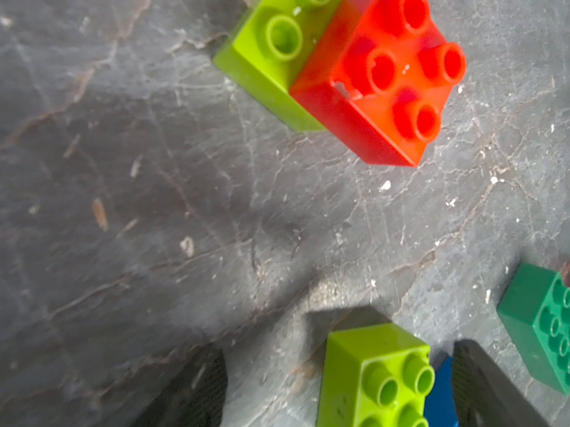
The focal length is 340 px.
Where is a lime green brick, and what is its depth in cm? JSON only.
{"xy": [377, 381], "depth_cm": 10.2}
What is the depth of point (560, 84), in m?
0.203
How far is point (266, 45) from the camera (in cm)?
7.7
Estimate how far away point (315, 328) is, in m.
0.115
